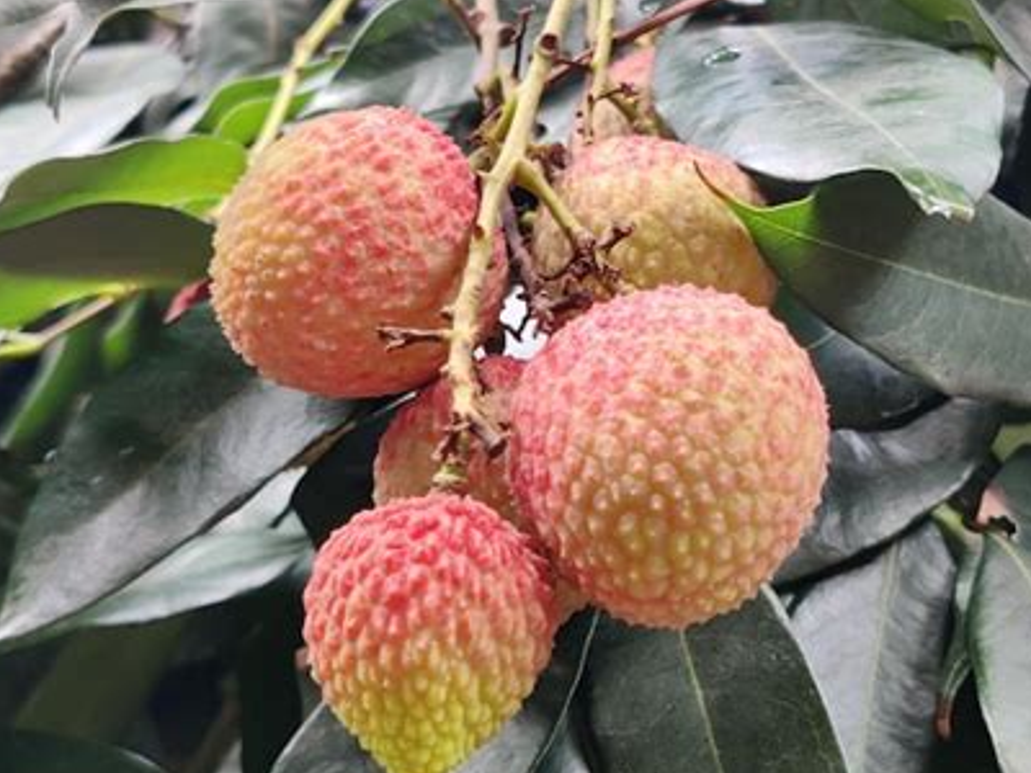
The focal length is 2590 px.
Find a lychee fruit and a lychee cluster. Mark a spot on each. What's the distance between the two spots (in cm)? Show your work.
Lychee fruit: at (668, 452), depth ≈ 25.5 cm
Lychee cluster: at (583, 421), depth ≈ 25.8 cm
Gap in the image plane ≈ 0.9 cm
Depth gap = 25.8 − 25.5 = 0.3 cm
Total distance = √(gap in the image plane² + depth gap²) = √(0.9² + 0.3²) = 0.9 cm
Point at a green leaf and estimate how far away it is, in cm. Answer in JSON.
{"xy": [952, 289], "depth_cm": 29.2}
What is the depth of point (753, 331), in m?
0.26
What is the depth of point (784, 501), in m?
0.26
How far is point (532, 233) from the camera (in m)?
0.30
